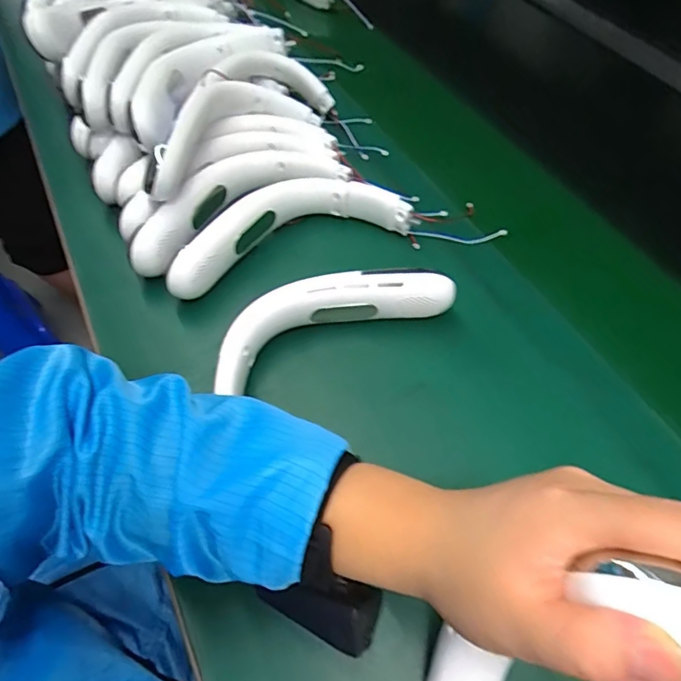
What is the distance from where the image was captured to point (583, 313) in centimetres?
190.7

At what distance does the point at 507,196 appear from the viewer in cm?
169.8

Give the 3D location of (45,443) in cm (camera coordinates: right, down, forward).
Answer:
(-14.7, 5.2, 24.3)

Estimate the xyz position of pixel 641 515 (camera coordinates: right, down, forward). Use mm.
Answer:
(100, 58, 161)

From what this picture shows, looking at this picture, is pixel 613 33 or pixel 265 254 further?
pixel 613 33

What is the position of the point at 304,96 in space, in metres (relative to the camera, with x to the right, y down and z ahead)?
(-0.048, -0.329, 0.656)

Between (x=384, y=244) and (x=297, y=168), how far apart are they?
0.129 meters

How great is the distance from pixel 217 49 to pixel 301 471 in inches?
21.28

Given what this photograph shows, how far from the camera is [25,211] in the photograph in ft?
3.121

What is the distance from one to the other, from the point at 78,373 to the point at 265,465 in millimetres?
120

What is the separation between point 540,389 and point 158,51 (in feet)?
1.794

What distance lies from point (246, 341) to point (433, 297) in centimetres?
16.2

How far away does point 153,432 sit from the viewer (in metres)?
0.270

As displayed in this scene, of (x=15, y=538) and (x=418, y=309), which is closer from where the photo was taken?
(x=15, y=538)

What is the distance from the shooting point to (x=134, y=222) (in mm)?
459

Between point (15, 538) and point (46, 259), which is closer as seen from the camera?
point (15, 538)

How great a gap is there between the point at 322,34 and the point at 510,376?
71.5 cm

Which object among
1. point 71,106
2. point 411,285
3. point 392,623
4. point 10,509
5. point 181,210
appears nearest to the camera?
point 10,509

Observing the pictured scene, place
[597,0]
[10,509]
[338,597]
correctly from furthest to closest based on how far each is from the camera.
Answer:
[597,0] → [338,597] → [10,509]

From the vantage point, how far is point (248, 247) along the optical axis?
1.587 feet

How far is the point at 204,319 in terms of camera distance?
1.508ft

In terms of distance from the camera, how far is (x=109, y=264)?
19.52 inches

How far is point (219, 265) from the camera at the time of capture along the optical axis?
0.459 metres
